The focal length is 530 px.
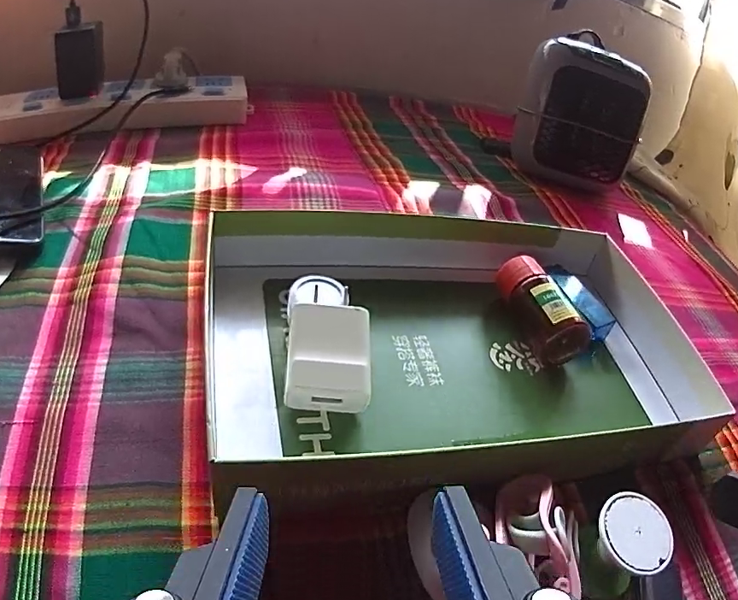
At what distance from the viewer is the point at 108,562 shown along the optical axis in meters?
0.146

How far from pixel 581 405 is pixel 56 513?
0.238m

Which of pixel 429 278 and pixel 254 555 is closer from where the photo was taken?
pixel 254 555

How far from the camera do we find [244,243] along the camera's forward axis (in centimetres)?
26.8

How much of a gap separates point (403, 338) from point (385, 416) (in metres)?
0.051

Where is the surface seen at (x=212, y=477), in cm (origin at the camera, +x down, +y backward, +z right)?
(5.4, -14.9, -4.8)

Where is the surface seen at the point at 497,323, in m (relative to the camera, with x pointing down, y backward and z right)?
(0.012, -0.279, 0.069)

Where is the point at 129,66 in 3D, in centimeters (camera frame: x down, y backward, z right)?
(-26.1, -49.0, -25.3)

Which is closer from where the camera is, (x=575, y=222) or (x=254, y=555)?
(x=254, y=555)

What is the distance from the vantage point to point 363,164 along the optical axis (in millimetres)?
414

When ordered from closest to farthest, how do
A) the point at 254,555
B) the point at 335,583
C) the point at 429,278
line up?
the point at 254,555 < the point at 335,583 < the point at 429,278

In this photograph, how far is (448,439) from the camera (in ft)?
0.696

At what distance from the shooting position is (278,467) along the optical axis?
5.98 inches

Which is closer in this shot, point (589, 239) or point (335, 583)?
point (335, 583)

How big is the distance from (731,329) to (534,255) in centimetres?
19.1

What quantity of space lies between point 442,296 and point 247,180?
0.530ft

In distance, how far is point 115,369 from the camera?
8.27 inches

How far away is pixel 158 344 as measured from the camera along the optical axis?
22.7cm

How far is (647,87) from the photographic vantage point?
0.403 m

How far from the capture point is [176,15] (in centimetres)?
47.4

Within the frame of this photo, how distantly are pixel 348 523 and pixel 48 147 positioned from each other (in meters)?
0.391

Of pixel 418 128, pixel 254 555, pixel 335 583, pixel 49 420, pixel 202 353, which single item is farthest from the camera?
pixel 418 128

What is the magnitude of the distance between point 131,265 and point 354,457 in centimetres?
17.2
